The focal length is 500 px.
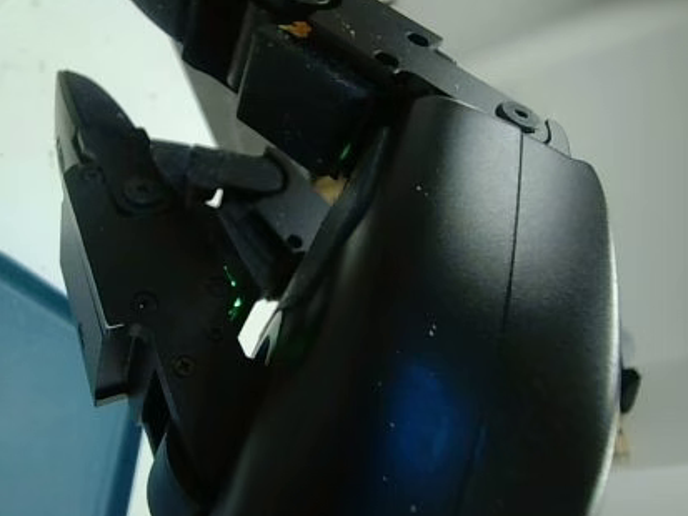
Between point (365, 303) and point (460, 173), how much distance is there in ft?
0.073

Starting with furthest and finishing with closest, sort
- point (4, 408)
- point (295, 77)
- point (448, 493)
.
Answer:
point (4, 408) → point (295, 77) → point (448, 493)

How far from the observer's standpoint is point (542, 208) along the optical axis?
0.070m

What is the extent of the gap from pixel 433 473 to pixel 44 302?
0.978ft

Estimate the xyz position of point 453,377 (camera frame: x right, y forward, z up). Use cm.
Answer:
(1.1, 5.6, -1.2)

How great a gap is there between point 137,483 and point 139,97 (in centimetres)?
30.9

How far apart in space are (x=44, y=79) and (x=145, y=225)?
321 millimetres

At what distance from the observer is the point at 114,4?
1.342ft

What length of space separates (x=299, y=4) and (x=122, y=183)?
4.2 cm

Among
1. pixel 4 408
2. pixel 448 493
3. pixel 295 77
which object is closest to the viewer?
pixel 448 493

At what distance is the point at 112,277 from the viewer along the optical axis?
6.9 centimetres

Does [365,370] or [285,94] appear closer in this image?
[365,370]

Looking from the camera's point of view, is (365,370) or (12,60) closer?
(365,370)

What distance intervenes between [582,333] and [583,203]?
0.021 metres

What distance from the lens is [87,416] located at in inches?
11.86

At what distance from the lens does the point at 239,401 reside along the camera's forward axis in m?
0.067

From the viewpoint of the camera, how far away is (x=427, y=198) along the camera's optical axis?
0.063 metres

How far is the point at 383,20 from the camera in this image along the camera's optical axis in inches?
3.44

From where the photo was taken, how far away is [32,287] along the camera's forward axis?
0.273 m

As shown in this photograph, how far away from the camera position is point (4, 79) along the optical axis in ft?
0.923

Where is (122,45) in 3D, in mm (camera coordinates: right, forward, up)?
(-196, 408, 190)

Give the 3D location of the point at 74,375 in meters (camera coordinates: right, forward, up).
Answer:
(-0.167, 0.296, -0.074)

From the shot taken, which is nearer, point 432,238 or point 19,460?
point 432,238
